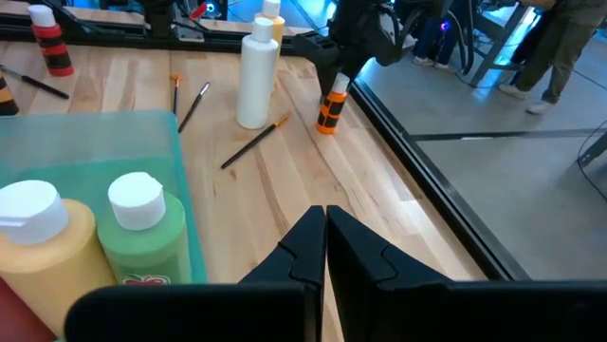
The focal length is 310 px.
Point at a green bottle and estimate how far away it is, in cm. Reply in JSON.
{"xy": [142, 229], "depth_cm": 17.8}
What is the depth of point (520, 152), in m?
2.35
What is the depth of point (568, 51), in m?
2.51
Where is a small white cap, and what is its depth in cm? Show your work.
Location: (34, 217)
Opposite edges: (34, 180), (34, 243)
Size in the image = 243 - 180 = 63 px
Real size ≈ 3.2 cm
Distance = focal length × real size / size in the image = 310 × 3.2 / 63 = 15.7 cm
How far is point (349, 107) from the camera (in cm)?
61.3
